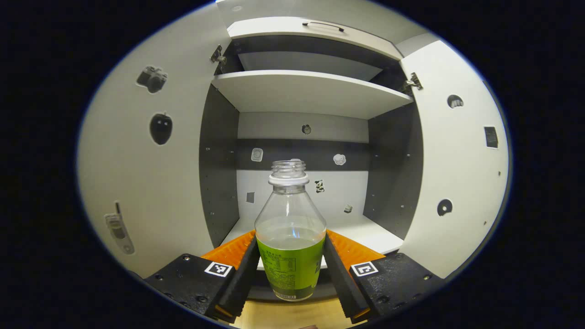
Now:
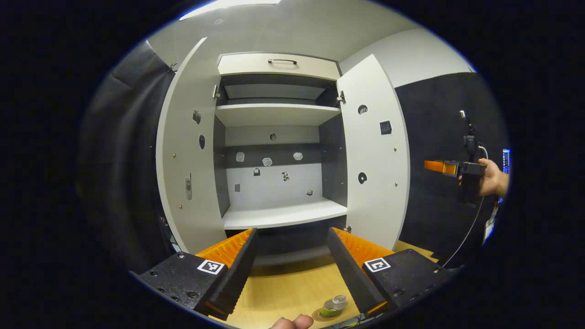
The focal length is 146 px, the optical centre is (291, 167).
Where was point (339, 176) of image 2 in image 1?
[398, 195]
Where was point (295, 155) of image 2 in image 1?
[336, 158]
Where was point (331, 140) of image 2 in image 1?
[387, 141]
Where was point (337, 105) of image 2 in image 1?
[406, 91]
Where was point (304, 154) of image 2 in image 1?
[347, 157]
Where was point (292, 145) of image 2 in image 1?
[332, 143]
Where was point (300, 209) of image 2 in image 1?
hidden
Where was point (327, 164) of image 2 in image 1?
[377, 173]
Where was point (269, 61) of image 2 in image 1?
[305, 23]
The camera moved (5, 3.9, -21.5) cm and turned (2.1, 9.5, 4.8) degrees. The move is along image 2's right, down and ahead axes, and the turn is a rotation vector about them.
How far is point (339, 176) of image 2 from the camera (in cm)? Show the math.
In image 1: (398, 195)
Lens distortion: too large to triangulate
Estimated depth ≈ 58.7 cm
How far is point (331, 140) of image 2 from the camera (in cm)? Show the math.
In image 1: (387, 141)
Lens distortion: too large to triangulate
Estimated depth ≈ 64.1 cm
